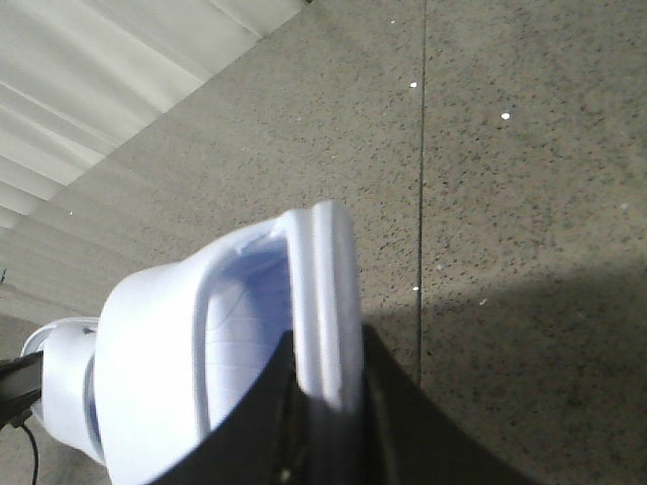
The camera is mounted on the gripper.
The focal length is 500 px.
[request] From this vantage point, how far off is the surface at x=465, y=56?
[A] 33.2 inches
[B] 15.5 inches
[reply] [B]
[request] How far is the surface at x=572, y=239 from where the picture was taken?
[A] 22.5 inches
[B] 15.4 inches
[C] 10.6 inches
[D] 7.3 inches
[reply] [C]
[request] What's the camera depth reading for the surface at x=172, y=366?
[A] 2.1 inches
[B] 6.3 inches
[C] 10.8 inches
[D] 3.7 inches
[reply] [B]
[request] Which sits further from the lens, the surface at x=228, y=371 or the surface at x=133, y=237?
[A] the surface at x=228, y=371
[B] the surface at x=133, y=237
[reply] [B]
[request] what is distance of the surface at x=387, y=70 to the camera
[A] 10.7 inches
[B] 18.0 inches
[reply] [B]
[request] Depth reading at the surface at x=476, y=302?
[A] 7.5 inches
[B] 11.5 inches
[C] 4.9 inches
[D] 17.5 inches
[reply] [B]
